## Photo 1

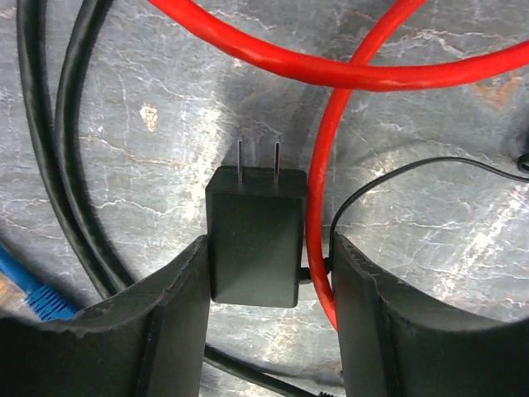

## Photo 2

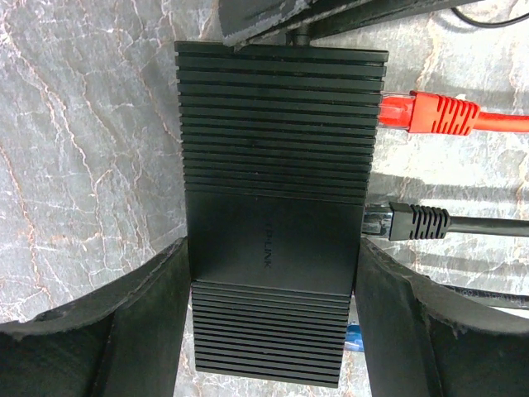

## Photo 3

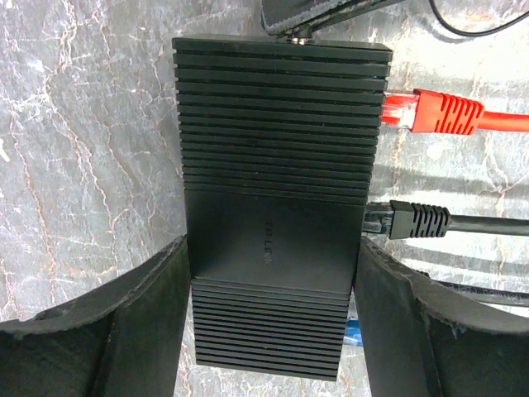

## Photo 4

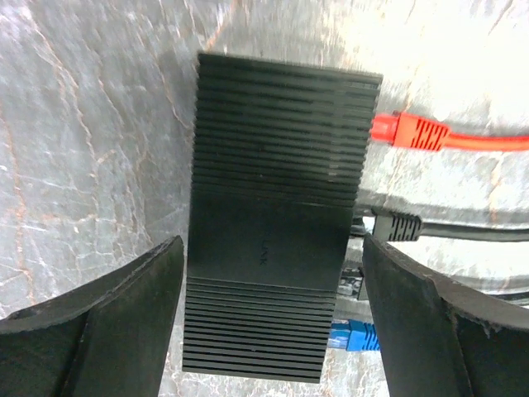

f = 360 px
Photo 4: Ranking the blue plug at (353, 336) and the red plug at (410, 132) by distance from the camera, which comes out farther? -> The blue plug.
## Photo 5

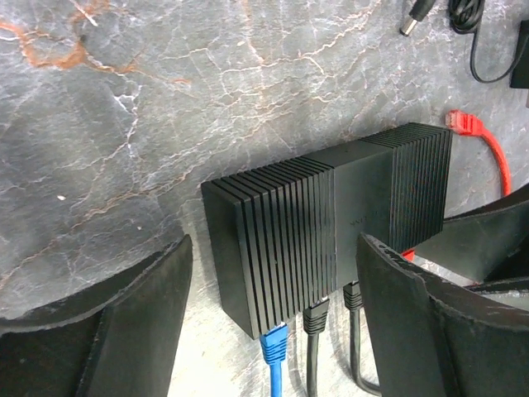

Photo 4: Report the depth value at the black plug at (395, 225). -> 15.3 centimeters.
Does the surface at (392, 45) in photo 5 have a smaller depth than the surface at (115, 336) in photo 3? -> No.
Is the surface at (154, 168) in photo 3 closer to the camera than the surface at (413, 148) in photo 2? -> No.
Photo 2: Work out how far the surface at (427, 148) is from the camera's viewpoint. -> 14.3 centimeters.
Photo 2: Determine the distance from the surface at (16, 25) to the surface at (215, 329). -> 14.3 centimeters.
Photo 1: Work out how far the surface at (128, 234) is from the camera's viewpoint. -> 16.0 centimeters.
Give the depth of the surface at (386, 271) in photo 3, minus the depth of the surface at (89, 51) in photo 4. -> -4.7 centimeters.
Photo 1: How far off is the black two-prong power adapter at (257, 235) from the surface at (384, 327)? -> 5.7 centimeters.
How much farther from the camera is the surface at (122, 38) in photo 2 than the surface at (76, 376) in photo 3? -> 7.7 centimeters.
